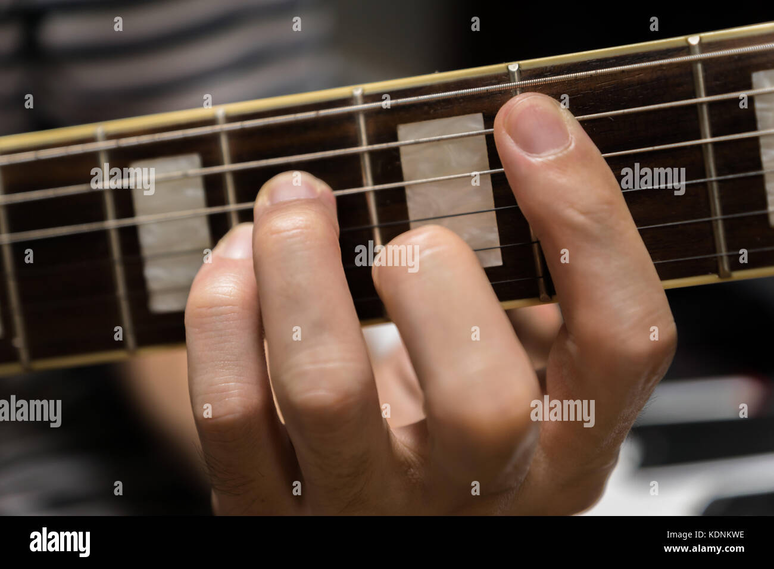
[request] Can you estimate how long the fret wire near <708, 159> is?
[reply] around 5.0cm
